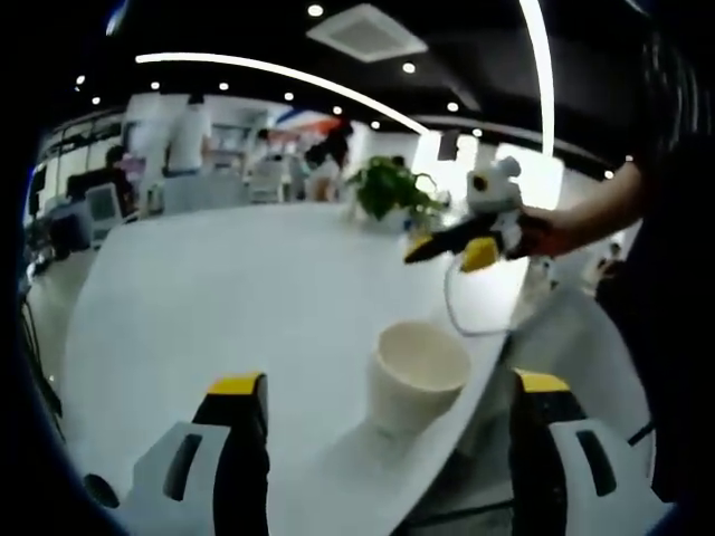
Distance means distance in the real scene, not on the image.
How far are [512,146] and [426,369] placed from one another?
585.5cm

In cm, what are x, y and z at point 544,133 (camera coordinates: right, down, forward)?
(271.4, -236.3, 273.9)

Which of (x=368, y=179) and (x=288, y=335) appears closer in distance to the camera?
(x=288, y=335)

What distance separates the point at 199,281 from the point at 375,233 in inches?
26.25

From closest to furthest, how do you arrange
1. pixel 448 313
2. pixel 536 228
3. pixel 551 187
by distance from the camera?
pixel 536 228, pixel 448 313, pixel 551 187

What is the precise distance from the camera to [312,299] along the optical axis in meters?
0.397

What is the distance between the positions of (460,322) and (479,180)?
25.6 cm

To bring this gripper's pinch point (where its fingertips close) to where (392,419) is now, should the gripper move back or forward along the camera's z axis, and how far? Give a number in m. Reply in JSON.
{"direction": "forward", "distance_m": 0.029}

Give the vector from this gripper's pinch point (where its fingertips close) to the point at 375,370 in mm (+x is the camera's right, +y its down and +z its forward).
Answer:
(-1, 13, 27)

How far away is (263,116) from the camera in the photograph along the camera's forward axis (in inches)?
148.93

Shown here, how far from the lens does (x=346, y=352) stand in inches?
11.76

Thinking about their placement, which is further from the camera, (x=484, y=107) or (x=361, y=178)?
(x=484, y=107)

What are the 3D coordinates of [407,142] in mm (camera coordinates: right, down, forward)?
(664, -3471, 5516)

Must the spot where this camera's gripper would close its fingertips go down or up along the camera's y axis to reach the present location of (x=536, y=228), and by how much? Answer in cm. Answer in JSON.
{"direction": "up", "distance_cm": 11.4}

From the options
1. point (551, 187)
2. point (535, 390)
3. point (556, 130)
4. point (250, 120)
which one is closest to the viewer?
point (535, 390)

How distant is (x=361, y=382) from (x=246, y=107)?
551.7 cm

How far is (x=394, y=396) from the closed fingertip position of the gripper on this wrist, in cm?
3.6

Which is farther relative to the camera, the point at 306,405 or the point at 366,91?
the point at 366,91

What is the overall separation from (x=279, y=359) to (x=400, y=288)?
304 mm

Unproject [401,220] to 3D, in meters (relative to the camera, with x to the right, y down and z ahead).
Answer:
(0.081, -0.222, 0.948)

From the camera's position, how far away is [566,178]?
3742mm

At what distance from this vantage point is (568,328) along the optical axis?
0.882 ft

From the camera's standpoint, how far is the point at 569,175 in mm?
3693

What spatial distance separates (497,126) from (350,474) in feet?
17.835

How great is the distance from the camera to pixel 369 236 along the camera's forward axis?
33.51 inches

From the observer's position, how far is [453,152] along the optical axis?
2040mm

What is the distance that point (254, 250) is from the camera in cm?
54.3
